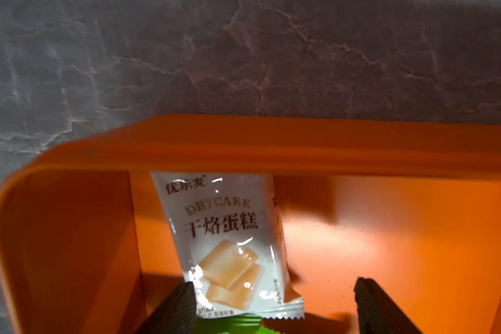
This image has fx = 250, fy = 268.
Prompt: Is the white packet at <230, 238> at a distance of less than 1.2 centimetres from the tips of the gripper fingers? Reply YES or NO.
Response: NO.

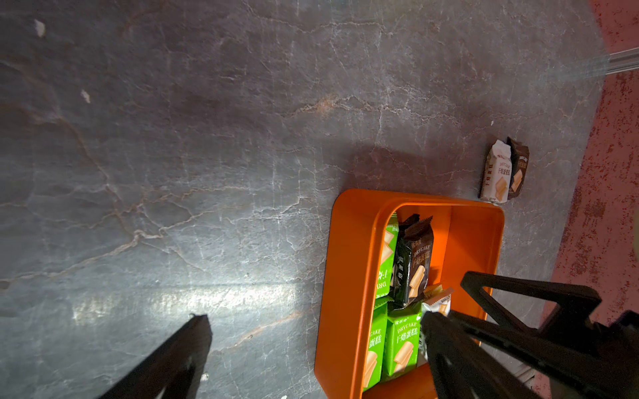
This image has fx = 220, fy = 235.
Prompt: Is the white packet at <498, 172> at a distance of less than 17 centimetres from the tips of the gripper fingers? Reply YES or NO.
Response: NO.

